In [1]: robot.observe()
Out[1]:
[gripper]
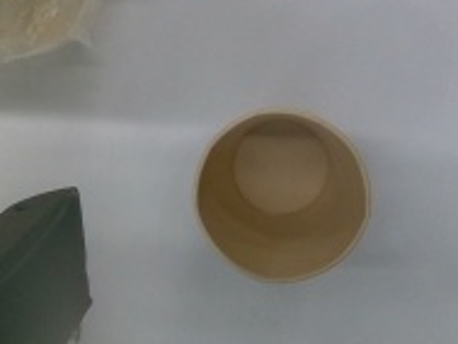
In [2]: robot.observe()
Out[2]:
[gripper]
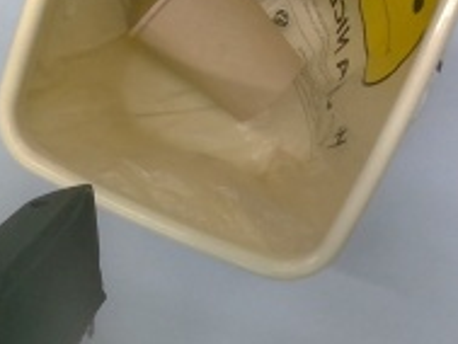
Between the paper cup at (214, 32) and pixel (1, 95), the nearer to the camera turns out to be pixel (1, 95).
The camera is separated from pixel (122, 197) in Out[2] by 23.0 centimetres.
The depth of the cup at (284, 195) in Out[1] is 29.0 centimetres.
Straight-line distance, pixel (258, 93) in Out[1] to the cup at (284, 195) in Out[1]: 5.7 centimetres.
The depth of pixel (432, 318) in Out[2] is 35.7 centimetres.
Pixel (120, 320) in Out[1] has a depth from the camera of 31.7 centimetres.
